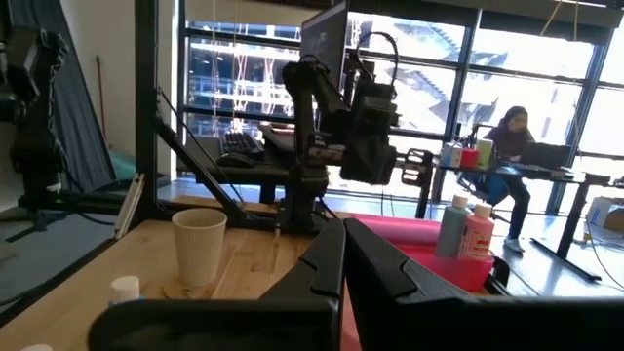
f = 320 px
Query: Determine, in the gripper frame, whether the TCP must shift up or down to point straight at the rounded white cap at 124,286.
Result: down
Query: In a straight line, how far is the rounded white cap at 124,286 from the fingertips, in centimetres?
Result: 32.5
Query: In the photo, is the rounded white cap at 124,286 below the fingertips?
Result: yes
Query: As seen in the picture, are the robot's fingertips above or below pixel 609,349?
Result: above
